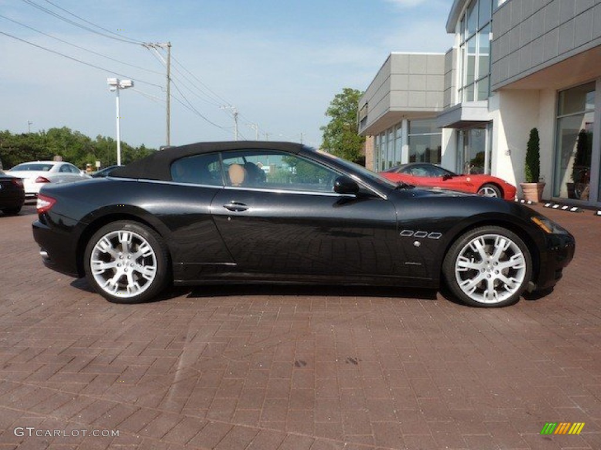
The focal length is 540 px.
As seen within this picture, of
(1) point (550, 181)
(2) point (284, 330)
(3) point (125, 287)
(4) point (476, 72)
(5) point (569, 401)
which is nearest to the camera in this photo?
(5) point (569, 401)

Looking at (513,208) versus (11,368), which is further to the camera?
(513,208)

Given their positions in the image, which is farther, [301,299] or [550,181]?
[550,181]

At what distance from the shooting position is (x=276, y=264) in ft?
15.4

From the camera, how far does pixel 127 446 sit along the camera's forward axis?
2527 millimetres

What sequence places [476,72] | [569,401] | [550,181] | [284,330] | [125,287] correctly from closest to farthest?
[569,401] → [284,330] → [125,287] → [550,181] → [476,72]

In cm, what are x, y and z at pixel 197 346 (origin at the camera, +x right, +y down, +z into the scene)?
(-73, 86, 379)

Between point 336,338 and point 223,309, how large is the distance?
1.20 m

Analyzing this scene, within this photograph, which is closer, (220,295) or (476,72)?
(220,295)

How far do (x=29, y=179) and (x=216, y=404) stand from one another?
16.9 m

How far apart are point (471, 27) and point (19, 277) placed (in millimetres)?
23549

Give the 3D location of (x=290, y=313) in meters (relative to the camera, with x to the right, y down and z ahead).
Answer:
(-0.08, 0.75, 4.53)

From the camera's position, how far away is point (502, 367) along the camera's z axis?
340 centimetres

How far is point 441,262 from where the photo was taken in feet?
15.4

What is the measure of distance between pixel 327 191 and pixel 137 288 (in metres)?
1.92

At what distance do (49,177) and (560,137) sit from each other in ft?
56.1

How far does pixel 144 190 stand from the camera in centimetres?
485

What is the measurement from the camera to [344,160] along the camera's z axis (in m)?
5.38

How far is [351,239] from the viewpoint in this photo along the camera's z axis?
4602 mm

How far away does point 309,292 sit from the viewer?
523cm

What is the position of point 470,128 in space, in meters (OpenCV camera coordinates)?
(7.71, -4.36, 24.19)

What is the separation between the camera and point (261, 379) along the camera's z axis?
3.24 m

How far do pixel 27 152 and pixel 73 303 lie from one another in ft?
255
